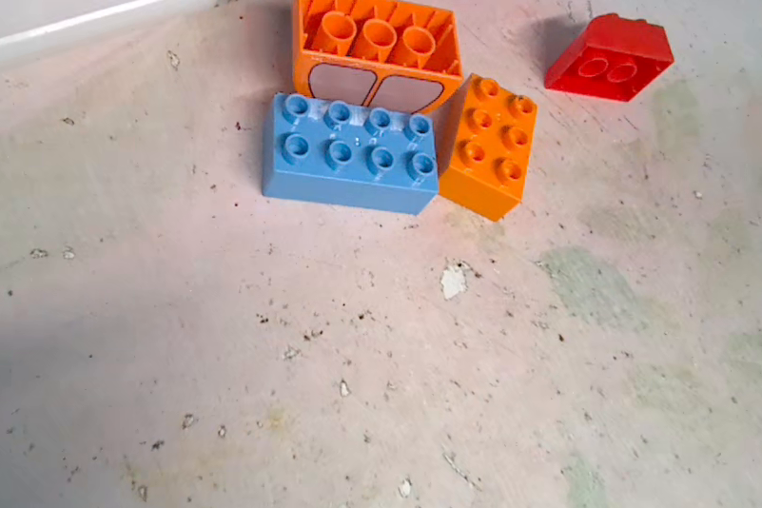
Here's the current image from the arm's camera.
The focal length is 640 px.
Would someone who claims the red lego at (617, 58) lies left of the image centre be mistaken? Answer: yes
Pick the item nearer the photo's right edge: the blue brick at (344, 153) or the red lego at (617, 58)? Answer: the red lego
